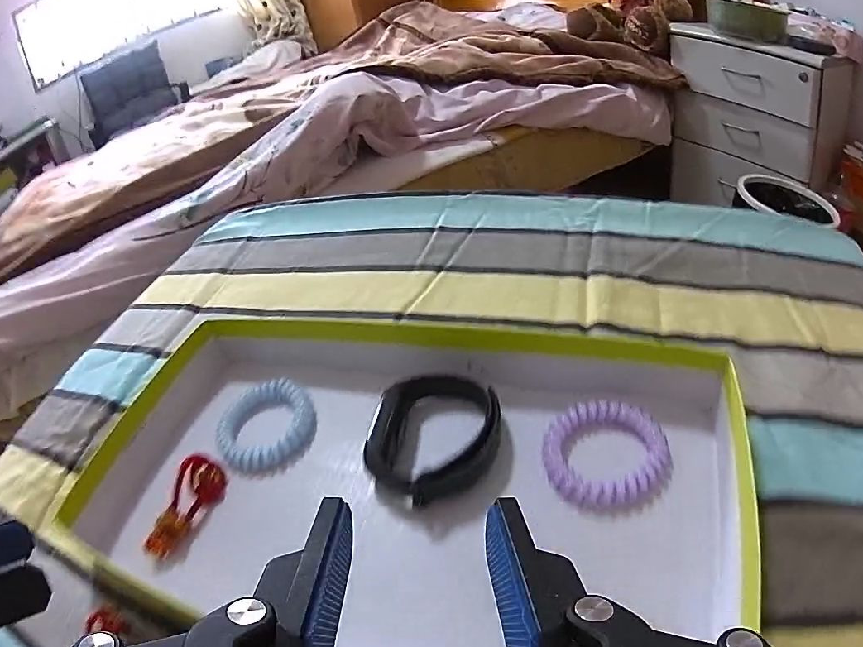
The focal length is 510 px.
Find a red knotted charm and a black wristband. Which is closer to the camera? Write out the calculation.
Red knotted charm: pixel (204, 479), depth ~ 22.3 cm
Black wristband: pixel (453, 479), depth ~ 19.4 cm
Compare the depths: 19.4 < 22.3
Closer to the camera: black wristband
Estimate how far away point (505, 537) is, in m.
0.105
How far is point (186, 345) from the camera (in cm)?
27.1
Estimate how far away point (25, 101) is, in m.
1.767
